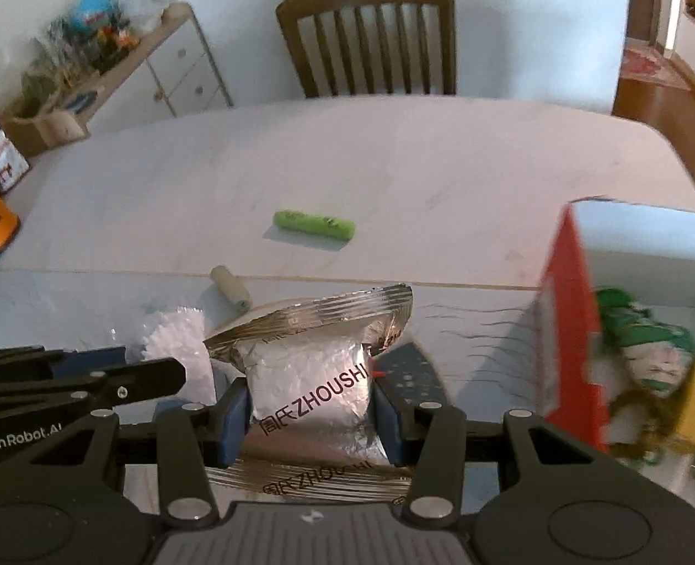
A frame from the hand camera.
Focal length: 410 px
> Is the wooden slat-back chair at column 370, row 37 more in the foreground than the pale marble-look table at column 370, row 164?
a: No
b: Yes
a
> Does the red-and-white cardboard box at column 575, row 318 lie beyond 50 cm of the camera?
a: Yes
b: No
b
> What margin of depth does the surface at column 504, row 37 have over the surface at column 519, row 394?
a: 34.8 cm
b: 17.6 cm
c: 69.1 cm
c
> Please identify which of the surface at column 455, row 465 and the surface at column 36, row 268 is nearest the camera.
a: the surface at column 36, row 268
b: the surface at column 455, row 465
b
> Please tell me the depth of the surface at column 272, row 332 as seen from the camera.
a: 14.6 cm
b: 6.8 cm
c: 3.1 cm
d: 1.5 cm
a
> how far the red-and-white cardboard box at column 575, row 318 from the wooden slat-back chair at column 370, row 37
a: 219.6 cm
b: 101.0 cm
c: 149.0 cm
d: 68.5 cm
b
